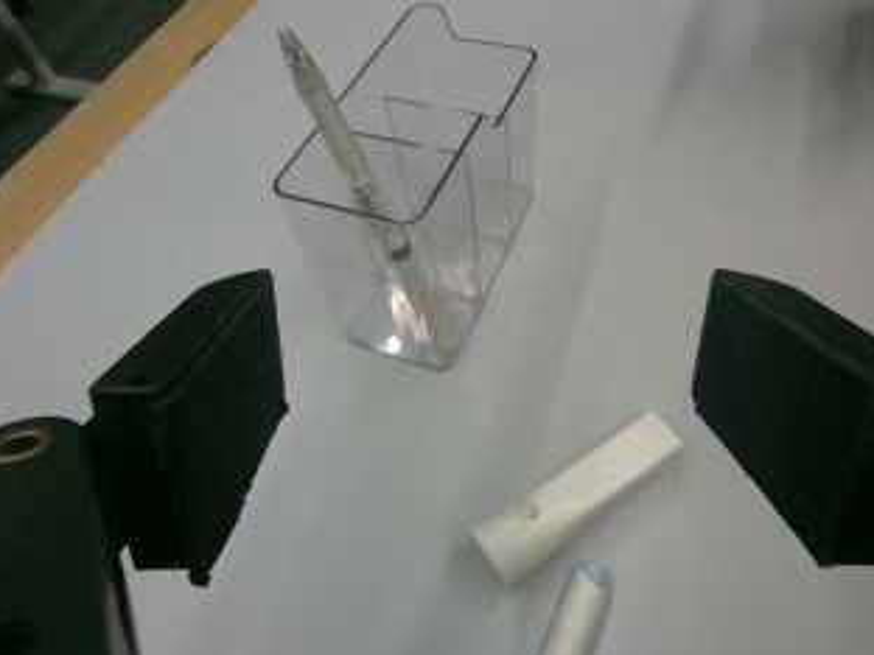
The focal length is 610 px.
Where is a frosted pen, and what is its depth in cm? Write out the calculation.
Pixel: (581, 608)
Edges: (556, 612), (601, 628)
Span in pixels = √((601 - 556)² + (628 - 612)²) = 48 px
Real span ≈ 1.7 cm
Distance = focal length · real span / span in pixels = 610 · 1.7 / 48 = 21.6 cm
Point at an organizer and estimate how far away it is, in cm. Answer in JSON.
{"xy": [458, 183], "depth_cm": 22.5}
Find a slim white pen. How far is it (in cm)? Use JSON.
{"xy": [309, 79], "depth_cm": 22.2}
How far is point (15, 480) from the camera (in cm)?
6.3
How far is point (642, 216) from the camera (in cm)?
32.7
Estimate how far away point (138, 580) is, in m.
0.25
